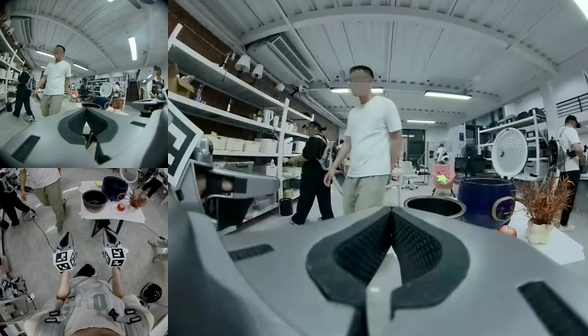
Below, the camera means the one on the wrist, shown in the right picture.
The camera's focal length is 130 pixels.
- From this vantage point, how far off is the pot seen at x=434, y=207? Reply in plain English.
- 1.8 feet.
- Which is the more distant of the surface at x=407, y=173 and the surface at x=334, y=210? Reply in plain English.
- The surface at x=407, y=173, it's more distant.
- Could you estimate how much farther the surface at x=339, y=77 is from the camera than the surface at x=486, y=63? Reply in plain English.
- The surface at x=339, y=77 sits 3.7 feet further back.
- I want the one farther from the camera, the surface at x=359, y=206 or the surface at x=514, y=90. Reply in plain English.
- The surface at x=514, y=90, I'd say.
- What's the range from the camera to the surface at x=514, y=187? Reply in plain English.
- 1.4 feet, roughly.
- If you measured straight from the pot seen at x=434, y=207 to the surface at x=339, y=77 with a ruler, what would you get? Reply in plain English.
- Approximately 10.9 feet.
